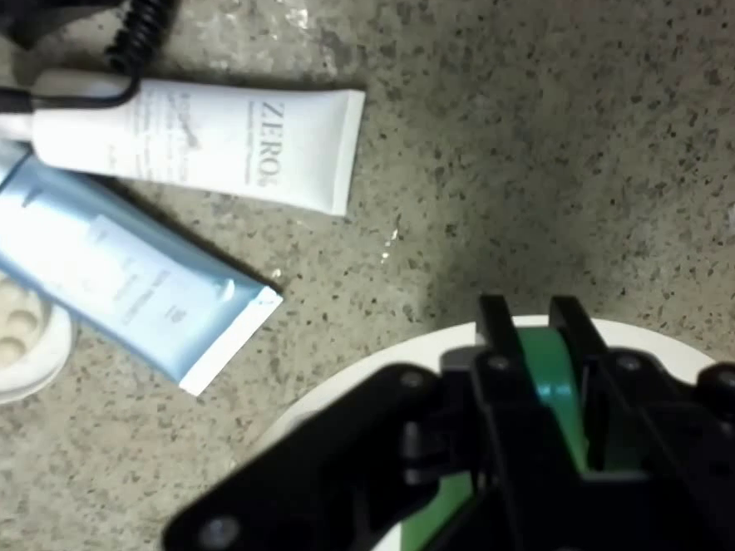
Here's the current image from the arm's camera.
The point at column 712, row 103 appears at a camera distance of 8.2in.
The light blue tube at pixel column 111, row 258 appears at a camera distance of 8.6in.
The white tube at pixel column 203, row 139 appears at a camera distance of 7.6in.
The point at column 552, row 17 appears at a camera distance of 7.6in.
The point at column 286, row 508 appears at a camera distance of 3.5in.
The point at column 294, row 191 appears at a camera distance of 8.3in.
